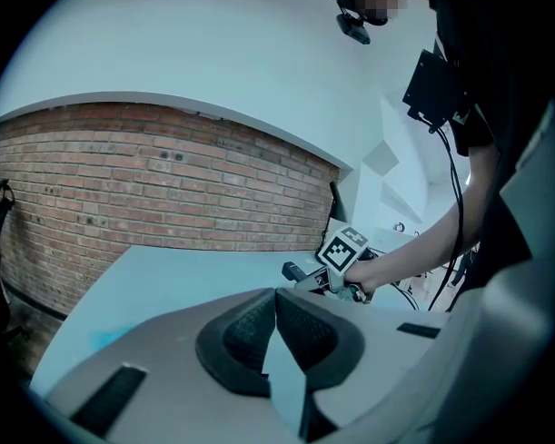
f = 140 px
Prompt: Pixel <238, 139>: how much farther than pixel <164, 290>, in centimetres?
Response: 31 cm

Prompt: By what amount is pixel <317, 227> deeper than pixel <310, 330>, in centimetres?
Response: 95 cm

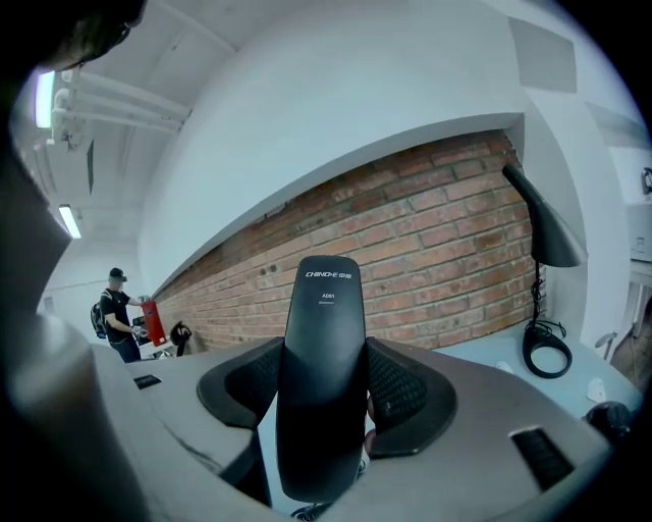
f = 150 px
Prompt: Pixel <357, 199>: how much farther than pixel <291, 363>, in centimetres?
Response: 40 cm

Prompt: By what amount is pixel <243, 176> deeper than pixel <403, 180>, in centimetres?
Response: 8 cm

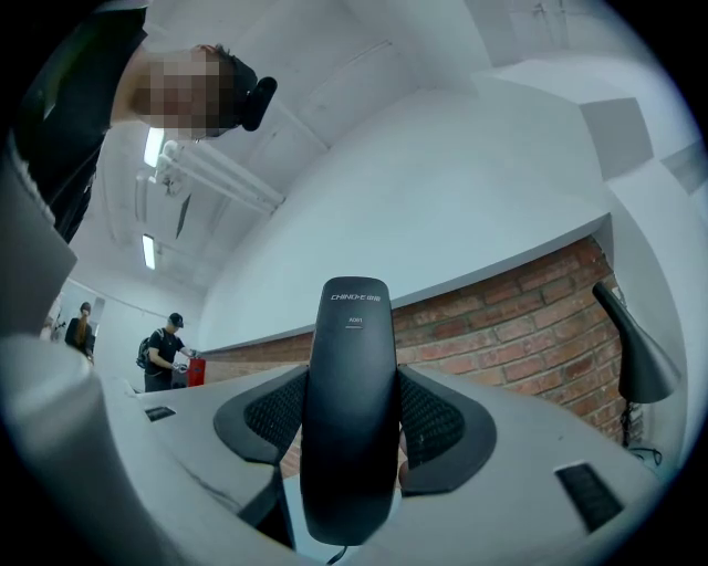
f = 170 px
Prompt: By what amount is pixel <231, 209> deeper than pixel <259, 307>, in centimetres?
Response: 82 cm

